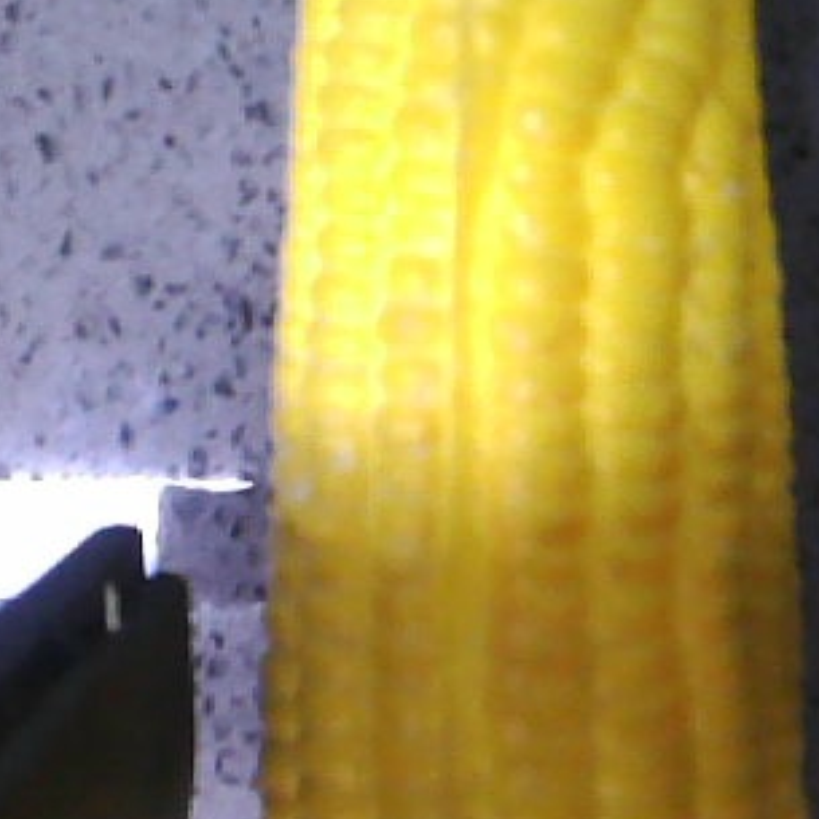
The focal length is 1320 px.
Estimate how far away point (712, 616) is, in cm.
10.9
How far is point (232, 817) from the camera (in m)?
0.152
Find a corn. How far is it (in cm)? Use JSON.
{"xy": [533, 683], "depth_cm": 10.5}
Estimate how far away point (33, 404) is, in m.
0.153
